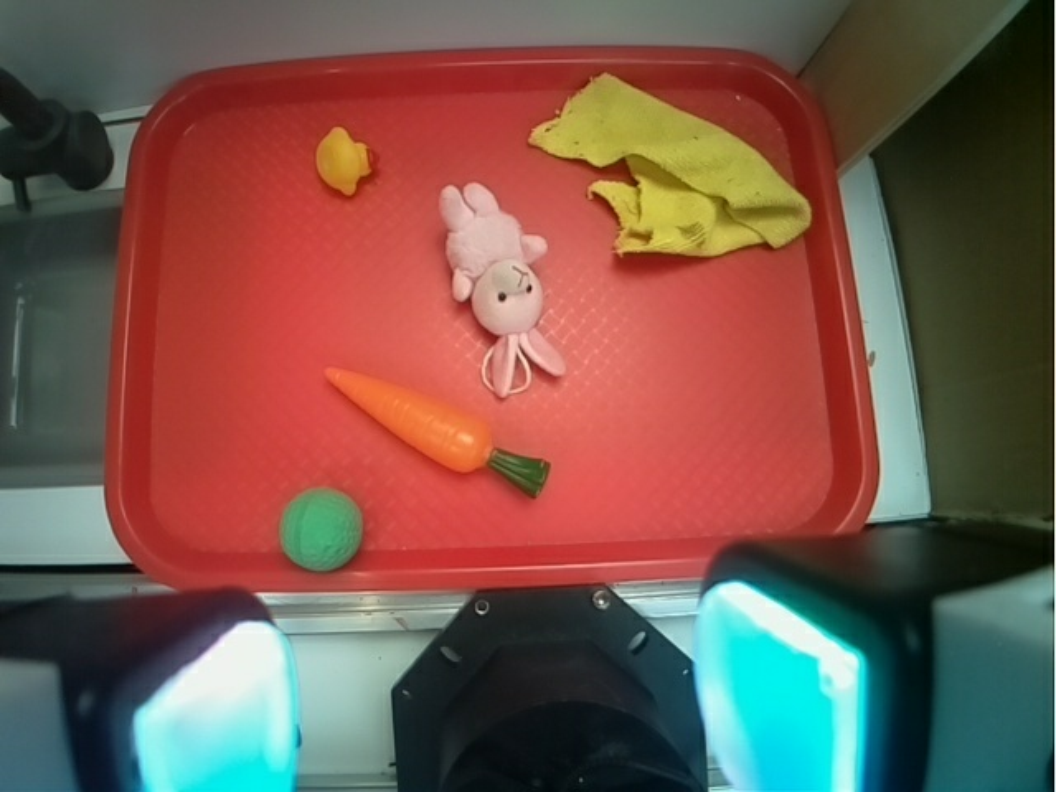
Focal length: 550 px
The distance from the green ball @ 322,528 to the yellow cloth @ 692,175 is 265 millimetres.
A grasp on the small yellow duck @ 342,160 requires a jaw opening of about 30 millimetres.
